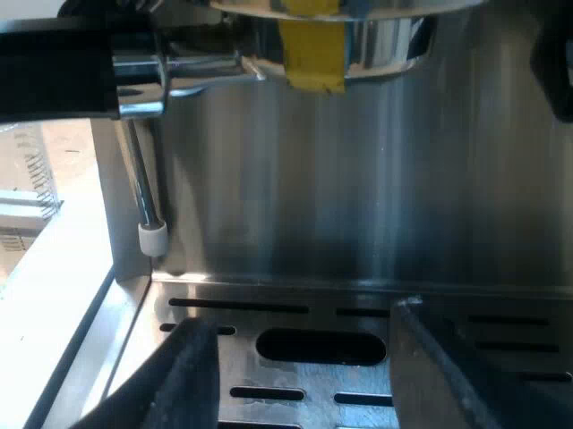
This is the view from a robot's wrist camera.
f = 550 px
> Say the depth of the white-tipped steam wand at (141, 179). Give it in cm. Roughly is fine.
24
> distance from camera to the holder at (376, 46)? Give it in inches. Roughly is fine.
5
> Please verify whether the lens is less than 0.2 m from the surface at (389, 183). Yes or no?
no
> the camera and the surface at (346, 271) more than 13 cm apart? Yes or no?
yes
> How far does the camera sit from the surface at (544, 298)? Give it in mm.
262
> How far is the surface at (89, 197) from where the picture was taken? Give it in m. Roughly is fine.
0.35
